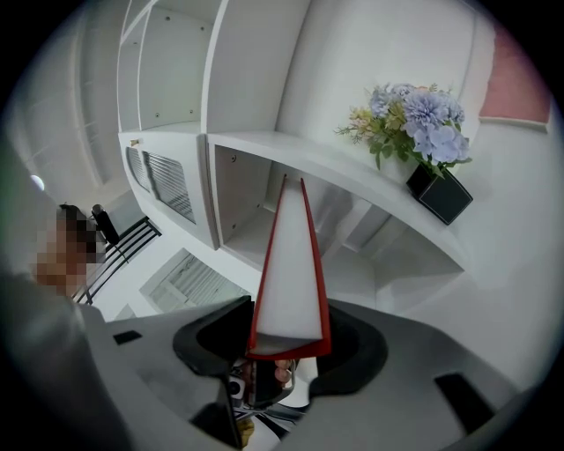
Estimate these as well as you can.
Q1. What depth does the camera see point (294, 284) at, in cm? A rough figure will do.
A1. Roughly 9 centimetres.

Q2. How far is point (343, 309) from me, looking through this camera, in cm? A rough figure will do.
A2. Roughly 7 centimetres.

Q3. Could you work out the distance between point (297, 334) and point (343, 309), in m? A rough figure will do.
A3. Roughly 0.03 metres.

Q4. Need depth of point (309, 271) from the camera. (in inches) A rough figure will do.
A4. Roughly 4 inches.

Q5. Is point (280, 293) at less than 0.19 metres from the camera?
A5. Yes.

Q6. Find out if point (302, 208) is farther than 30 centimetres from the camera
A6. No.

